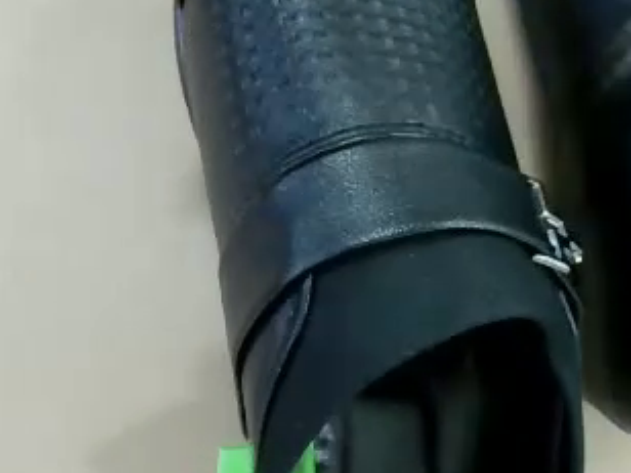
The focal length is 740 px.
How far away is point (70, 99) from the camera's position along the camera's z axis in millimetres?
233

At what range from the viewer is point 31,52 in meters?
0.231

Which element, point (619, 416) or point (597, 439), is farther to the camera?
point (597, 439)

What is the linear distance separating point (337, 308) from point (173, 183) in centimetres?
13.1

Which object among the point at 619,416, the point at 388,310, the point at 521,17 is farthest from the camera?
the point at 521,17

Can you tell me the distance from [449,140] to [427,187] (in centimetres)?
1.5

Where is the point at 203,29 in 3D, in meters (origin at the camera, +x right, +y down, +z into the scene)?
(-0.024, -0.046, 0.159)

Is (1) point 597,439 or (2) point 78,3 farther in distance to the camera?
(1) point 597,439

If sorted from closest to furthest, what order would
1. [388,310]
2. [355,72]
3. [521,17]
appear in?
[388,310] < [355,72] < [521,17]

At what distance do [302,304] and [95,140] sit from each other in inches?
5.47

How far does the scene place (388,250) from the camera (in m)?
0.122

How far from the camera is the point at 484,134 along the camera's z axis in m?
0.147

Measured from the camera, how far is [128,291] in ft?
0.775

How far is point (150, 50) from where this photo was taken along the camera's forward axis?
0.235 meters

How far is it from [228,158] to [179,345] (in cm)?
11.0

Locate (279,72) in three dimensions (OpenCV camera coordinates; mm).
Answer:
(-7, -32, 144)

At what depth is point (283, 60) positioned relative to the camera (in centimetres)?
14.5

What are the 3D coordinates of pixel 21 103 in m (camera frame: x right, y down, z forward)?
(-0.097, -0.045, 0.231)

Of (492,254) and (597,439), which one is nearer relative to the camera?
(492,254)

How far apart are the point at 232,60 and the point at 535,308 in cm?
7.8

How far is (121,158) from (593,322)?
15.9 centimetres

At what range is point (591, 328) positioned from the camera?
223 mm

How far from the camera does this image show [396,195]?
12.7 centimetres
